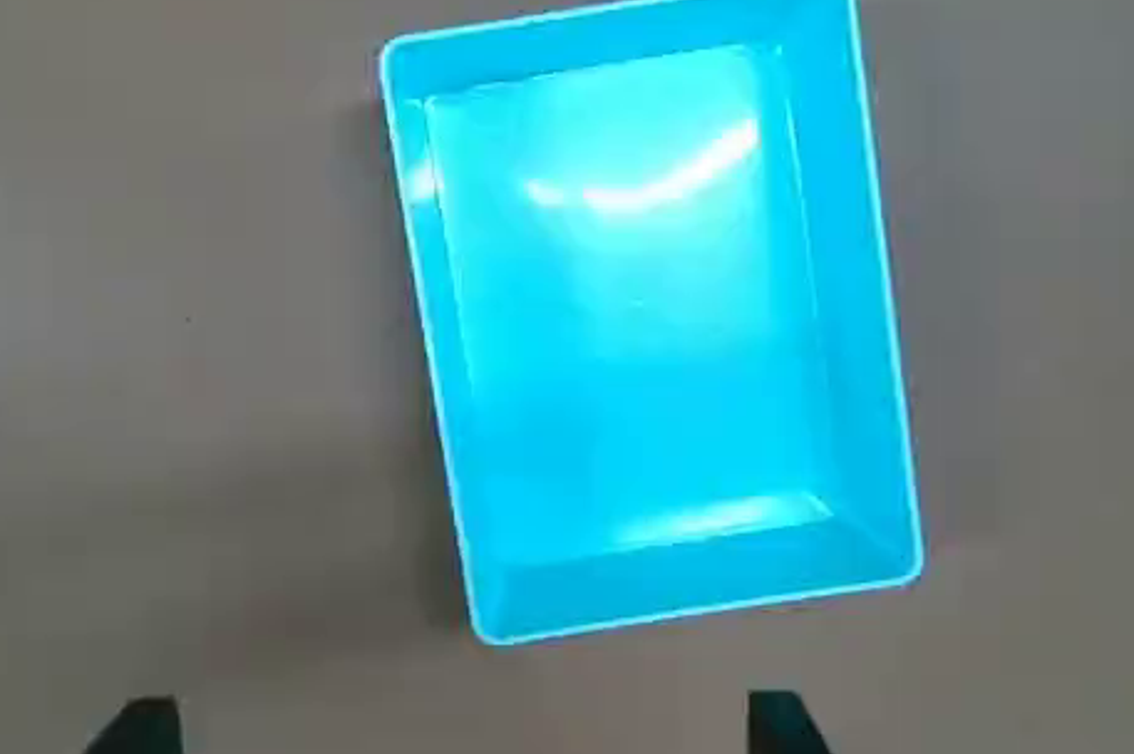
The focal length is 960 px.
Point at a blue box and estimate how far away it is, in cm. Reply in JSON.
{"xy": [641, 197], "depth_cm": 59.1}
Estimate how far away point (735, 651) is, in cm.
61.5
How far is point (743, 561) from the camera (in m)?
0.564
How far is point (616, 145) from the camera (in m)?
0.589
